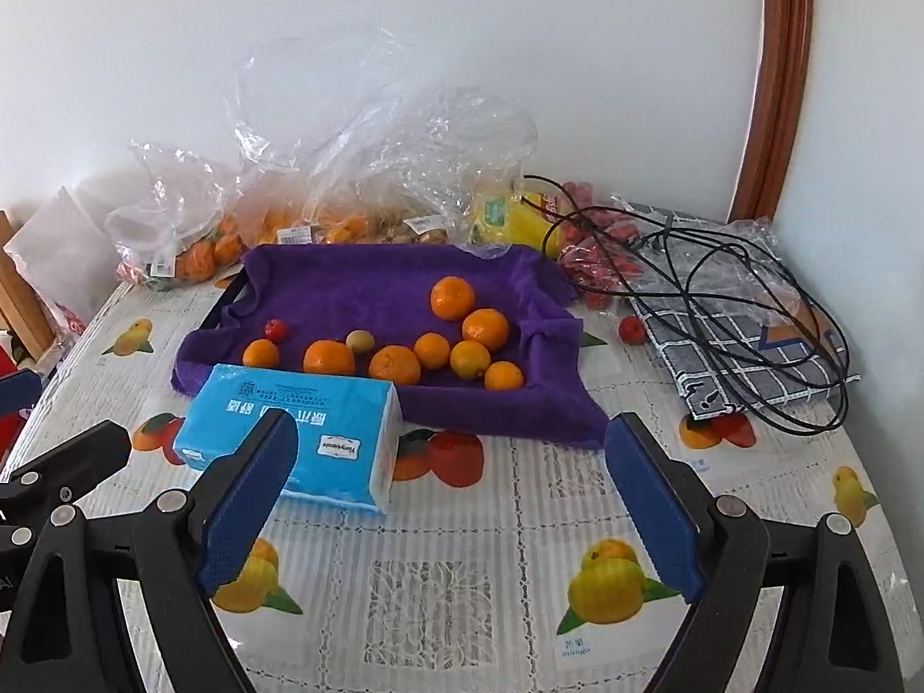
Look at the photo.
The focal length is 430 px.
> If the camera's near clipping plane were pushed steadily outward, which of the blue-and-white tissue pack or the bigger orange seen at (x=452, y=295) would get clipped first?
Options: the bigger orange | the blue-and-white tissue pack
the blue-and-white tissue pack
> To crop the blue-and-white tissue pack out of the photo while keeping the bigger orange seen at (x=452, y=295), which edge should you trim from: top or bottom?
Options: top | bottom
bottom
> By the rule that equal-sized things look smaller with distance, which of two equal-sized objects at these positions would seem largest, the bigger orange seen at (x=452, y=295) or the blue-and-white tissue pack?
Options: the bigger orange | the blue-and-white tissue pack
the blue-and-white tissue pack
